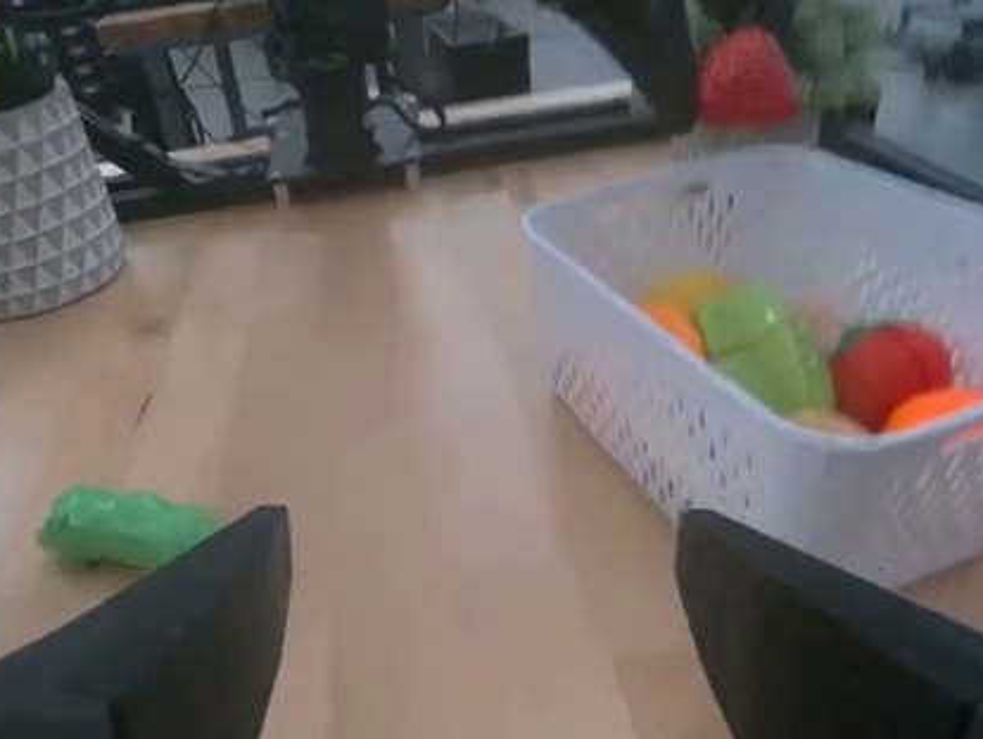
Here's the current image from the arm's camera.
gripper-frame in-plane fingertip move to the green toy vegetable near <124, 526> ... Left 126 mm, then down 87 mm.
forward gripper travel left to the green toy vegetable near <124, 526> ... 170 mm.
